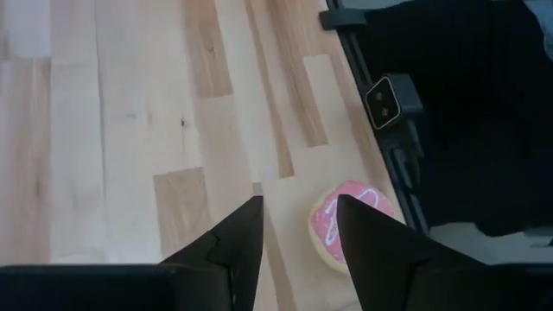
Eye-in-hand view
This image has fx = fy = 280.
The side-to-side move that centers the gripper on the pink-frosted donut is 3 cm right.
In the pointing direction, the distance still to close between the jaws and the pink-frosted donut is 11 cm.
